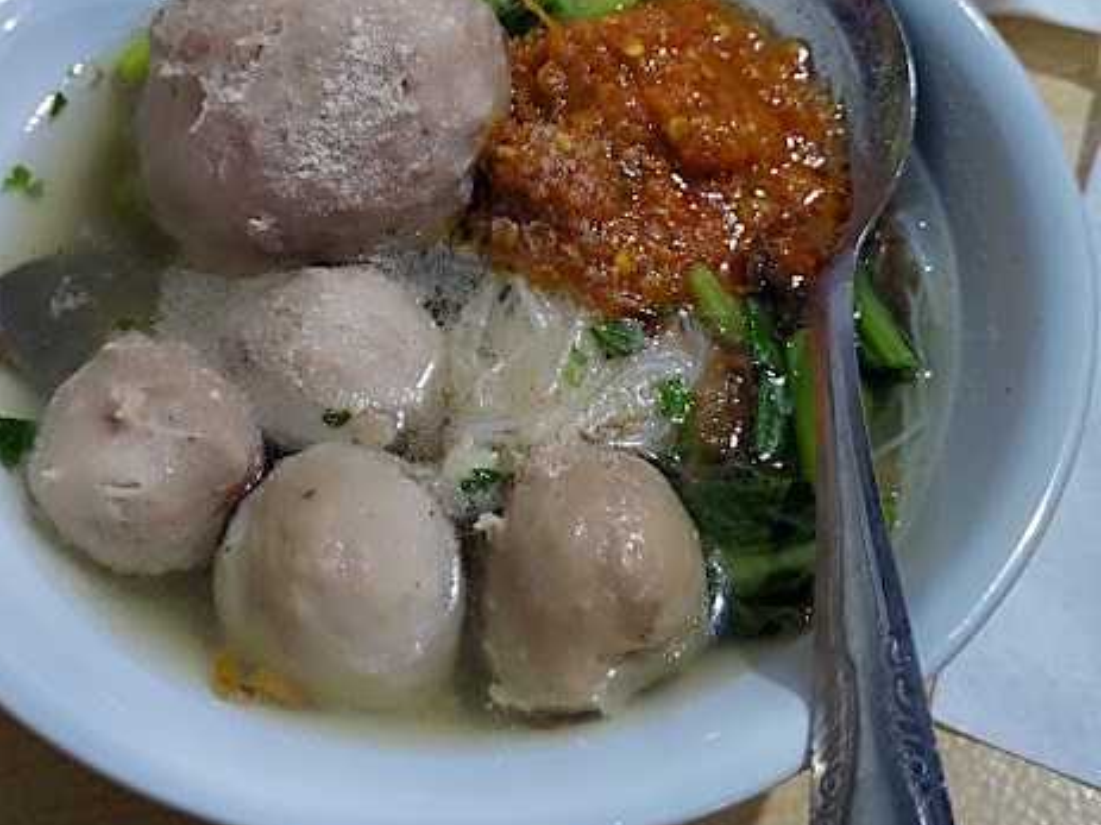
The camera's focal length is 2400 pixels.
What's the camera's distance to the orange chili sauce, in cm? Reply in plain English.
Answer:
The z-distance from the camera to the orange chili sauce is 40.5 cm.
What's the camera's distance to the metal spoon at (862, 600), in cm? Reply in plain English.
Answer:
The z-distance from the camera to the metal spoon at (862, 600) is 33.5 cm.
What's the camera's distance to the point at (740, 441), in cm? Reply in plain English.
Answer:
The z-distance from the camera to the point at (740, 441) is 39.4 cm.
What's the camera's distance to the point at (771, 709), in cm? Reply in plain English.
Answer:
The z-distance from the camera to the point at (771, 709) is 33.4 cm.
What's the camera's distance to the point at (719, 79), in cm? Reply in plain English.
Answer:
The z-distance from the camera to the point at (719, 79) is 41.3 cm.
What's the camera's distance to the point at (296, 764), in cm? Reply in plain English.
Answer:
The z-distance from the camera to the point at (296, 764) is 33.7 cm.
